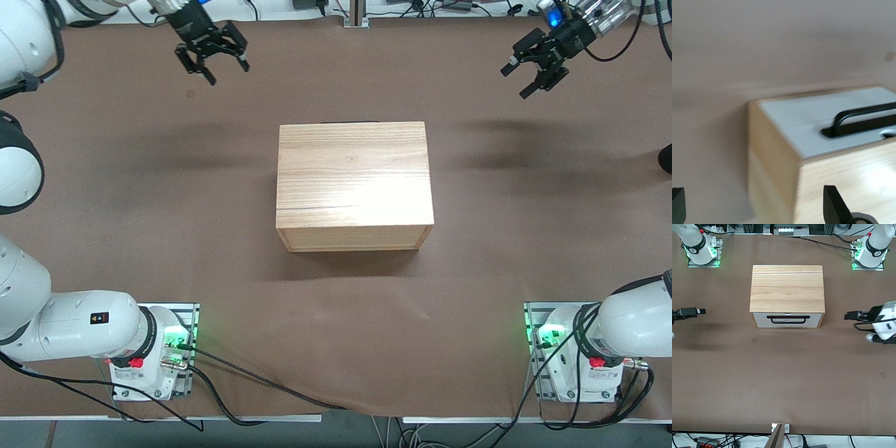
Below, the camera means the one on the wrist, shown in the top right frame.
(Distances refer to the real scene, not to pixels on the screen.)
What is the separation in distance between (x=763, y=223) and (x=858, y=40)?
42.0 centimetres

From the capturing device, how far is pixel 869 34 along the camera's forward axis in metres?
0.516

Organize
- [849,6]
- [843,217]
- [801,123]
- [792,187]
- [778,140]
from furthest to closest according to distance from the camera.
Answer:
1. [849,6]
2. [801,123]
3. [778,140]
4. [792,187]
5. [843,217]

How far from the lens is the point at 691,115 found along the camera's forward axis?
0.411 metres

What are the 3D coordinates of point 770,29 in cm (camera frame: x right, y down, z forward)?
(-2.3, -14.5, 40.9)

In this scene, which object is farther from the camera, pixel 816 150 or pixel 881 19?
pixel 881 19

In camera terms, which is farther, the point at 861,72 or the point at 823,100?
the point at 861,72

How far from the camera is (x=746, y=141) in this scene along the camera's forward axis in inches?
19.24

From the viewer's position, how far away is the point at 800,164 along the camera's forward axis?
293 mm

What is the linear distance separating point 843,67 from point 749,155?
11.02 inches

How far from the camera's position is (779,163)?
0.350 meters

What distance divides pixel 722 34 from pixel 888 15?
368mm

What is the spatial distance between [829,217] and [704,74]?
32.4 centimetres

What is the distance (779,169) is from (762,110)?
112 millimetres

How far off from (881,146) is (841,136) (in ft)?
0.186

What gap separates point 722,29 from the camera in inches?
14.61

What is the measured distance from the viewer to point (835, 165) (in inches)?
12.43

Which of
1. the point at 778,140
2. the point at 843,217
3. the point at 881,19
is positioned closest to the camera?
the point at 843,217

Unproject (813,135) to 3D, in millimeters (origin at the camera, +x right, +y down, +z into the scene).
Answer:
(43, 34, 352)

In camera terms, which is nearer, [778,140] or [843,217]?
[843,217]

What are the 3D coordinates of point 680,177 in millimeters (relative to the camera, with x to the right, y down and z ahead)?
(-206, 130, 456)

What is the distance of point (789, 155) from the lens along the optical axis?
320 mm

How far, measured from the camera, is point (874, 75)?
0.575m
